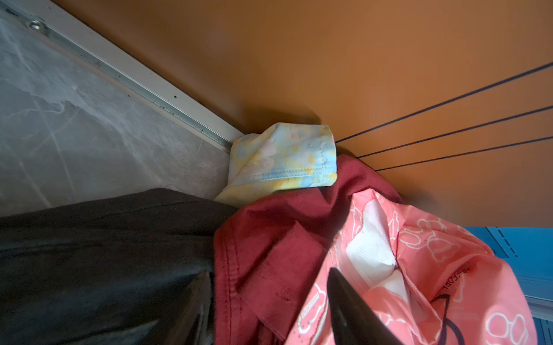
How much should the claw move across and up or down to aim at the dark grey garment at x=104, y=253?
86 mm to the left, 6 mm up
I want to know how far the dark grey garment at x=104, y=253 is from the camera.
approx. 101 mm
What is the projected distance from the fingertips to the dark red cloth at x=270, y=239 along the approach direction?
approx. 39 mm
